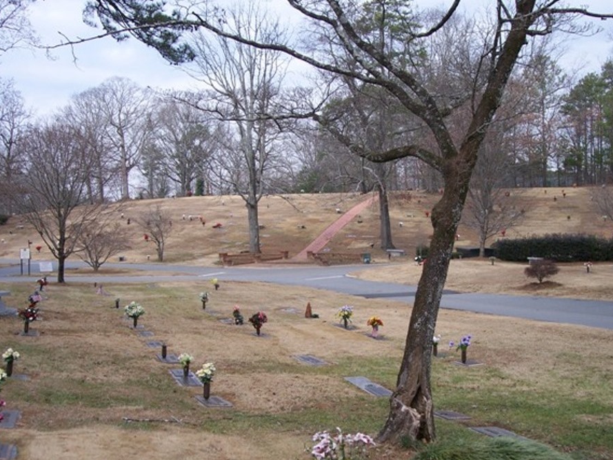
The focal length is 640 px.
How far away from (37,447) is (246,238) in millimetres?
45201

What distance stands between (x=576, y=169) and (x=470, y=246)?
30.9 metres

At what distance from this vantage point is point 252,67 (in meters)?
39.5

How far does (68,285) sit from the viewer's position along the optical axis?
2230cm

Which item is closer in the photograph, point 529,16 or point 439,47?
point 529,16

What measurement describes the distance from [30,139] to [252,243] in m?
20.5

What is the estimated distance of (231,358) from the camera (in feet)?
36.8

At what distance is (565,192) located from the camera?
55552 mm

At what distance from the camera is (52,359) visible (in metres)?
9.83

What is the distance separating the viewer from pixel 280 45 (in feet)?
20.9

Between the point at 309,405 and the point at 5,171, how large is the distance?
4408cm

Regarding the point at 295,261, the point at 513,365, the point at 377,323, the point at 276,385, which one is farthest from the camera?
the point at 295,261

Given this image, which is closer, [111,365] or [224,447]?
[224,447]

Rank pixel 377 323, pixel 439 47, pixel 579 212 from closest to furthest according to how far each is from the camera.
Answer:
pixel 377 323, pixel 439 47, pixel 579 212

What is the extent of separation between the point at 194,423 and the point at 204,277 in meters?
23.3

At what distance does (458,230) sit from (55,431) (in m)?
43.8

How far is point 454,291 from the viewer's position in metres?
24.3

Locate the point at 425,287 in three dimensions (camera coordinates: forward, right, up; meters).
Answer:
(5.91, 1.11, -0.54)

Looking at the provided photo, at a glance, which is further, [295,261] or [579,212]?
[579,212]

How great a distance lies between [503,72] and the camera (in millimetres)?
6174

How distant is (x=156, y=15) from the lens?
932 cm

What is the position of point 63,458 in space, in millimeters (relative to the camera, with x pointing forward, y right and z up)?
(4917, -1860, -1755)

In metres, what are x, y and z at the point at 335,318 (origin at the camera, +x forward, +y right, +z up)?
(16.75, 0.76, -2.34)
